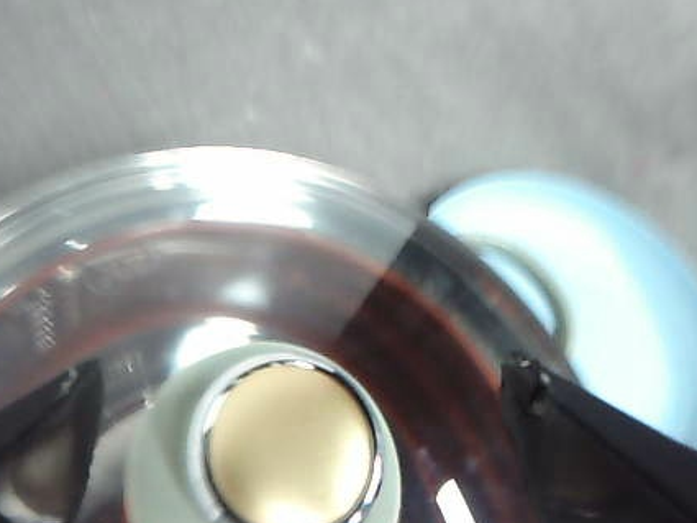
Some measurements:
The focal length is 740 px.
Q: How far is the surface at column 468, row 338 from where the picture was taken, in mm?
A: 277 mm.
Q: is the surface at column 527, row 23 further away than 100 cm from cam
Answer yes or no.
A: No.
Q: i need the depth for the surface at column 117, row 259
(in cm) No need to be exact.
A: 26 cm.
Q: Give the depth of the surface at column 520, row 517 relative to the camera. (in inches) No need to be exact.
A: 11 in.
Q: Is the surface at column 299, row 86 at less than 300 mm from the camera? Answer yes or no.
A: No.
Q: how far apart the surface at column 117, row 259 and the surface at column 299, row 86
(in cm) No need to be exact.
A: 24 cm.
